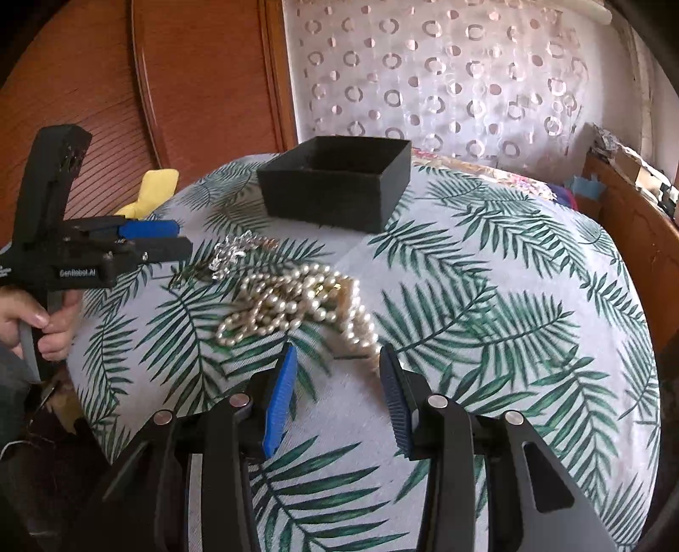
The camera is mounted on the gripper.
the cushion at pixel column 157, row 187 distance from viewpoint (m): 0.523
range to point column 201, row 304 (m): 0.186
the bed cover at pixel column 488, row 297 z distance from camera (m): 0.165
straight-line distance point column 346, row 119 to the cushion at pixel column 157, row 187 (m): 1.844
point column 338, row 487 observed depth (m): 0.096
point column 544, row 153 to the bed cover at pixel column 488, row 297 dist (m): 2.079
